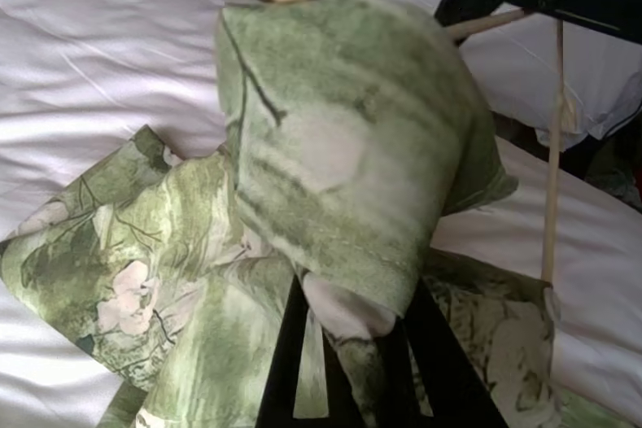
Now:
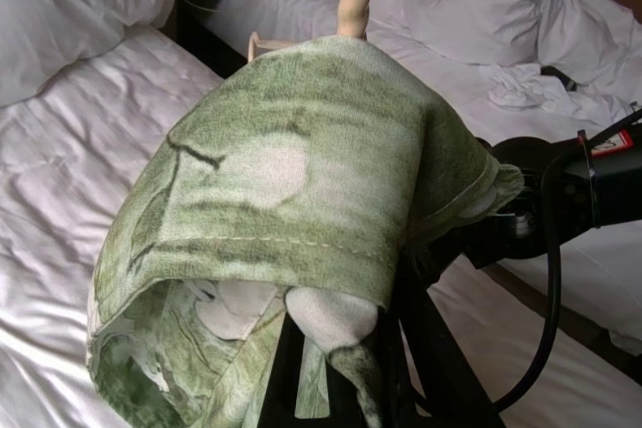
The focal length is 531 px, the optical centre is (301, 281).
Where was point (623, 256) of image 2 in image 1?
[554, 32]
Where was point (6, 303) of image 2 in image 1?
out of view
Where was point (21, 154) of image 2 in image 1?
out of view
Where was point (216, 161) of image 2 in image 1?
moved
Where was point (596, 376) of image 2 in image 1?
[584, 208]
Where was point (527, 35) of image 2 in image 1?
out of view
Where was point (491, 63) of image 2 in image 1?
out of view
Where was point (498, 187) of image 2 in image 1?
on the gripper
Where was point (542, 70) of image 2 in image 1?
out of view
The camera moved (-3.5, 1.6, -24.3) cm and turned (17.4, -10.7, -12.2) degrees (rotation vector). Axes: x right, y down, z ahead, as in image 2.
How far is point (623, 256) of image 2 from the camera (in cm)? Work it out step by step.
In image 1: (554, 32)
Lens distortion: small
Corrected for the turn = (554, 32) rotated by (-17.4, 10.7, 12.2) degrees = (696, 260)
Parallax in x = 696 - 623 = 73 px
Pixels from centre = 696 - 301 = 395 px
Depth = (focal length · move right - pixels from centre · move ahead) / parallax = (531 · (-3.5) - 395 · (-24.3)) / 73 = (-1858.5 - (-9598.5)) / 73 = 7740 / 73 = 106.0 cm
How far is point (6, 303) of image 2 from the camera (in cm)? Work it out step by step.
In image 1: out of view, so can't triangulate
Estimated depth ≈ 56.6 cm
